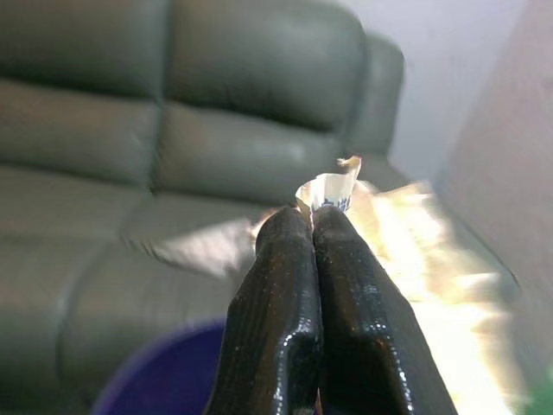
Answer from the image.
What distance separates the paper seen at column 333, row 185 from point column 45, row 187, in mm? Answer in a sentence. Answer: It comes to 921 millimeters.
What distance separates point column 207, row 53 from point column 414, row 271, in mm? Answer in a sentence. Answer: It comes to 873 millimeters.
What distance separates point column 144, row 150 from point column 361, row 27, in mm? Answer in a sentence. Answer: It comes to 672 millimeters.
What distance separates point column 197, row 144 from point column 74, row 328, in mm? Answer in a sentence. Answer: It comes to 507 millimeters.
Say the depth of the paper seen at column 333, row 185. Answer in mm. Answer in a sentence. Answer: That's 126 millimeters.
distance camera point column 74, row 328
Answer in mm. Tell me briefly. Answer: Close to 555 millimeters.
